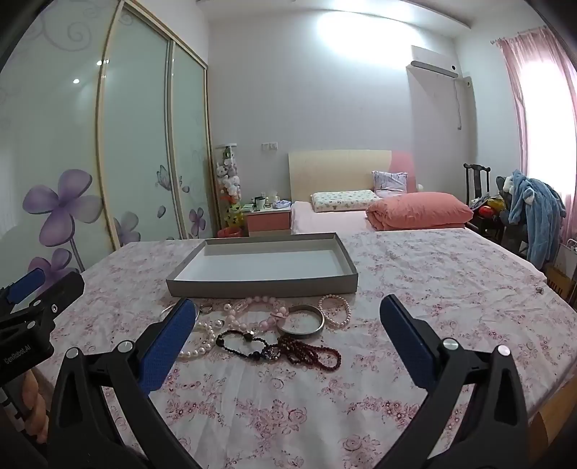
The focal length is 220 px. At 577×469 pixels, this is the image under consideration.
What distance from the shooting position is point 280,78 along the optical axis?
6.796 feet

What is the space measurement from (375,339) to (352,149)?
2.37m

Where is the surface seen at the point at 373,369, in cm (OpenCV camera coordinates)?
(9.2, 14.5, 19.4)

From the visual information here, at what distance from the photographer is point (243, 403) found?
0.17 m

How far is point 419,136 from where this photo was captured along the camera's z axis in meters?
2.20

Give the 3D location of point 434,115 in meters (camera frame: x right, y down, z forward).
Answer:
(1.873, -1.511, 2.091)

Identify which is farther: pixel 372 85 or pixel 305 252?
pixel 372 85

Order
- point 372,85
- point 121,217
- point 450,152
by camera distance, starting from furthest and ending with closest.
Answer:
point 450,152, point 372,85, point 121,217

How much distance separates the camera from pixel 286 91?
2.12 m

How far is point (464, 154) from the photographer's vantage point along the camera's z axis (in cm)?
220.2

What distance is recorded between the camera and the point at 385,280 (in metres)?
0.36

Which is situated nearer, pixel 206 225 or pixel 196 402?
pixel 196 402

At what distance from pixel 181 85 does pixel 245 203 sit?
1483 millimetres

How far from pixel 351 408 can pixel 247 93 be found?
269.5 centimetres

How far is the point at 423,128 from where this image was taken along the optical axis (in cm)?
215.8

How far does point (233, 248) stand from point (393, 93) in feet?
8.79

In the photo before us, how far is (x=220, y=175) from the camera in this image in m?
2.24
